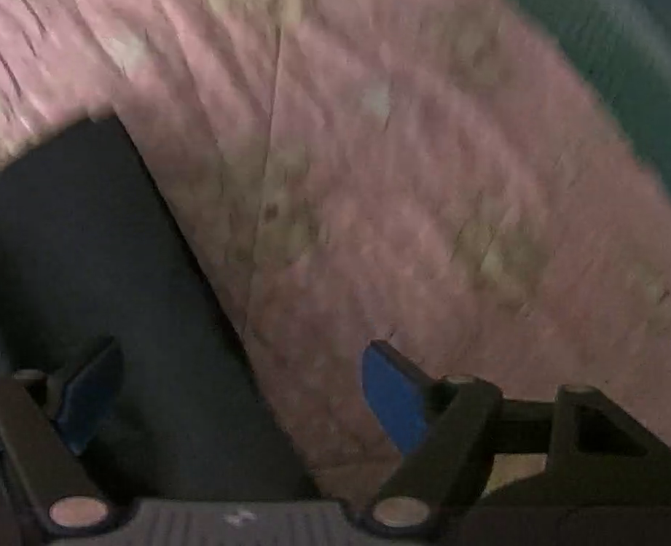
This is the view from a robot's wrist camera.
Input: how far is the spot at (11, 123) from the spot at (65, 262) in real life
Use mm. Leave out the unit.
Output: 72
Input: Quick one: depth of the spot at (468, 422)? Use mm. Leave out the unit.
Output: 86
Input: Can you tell me which is farther away, the spot at (536, 238) or the spot at (11, 123)?
Output: spot at (536, 238)
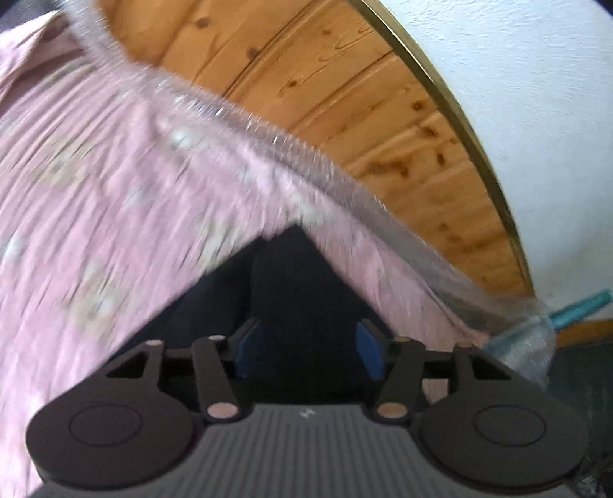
Input: how far is the spot at (82, 375) from the spot at (419, 373) in real life
Use mm. Leave out the unit.
Output: 210
Input: Quick one: depth of the spot at (493, 415)? Use mm. Leave out the unit.
Output: 52
Input: Can you tell me which is farther away, the spot at (375, 218) or the spot at (419, 373)?
Output: spot at (375, 218)
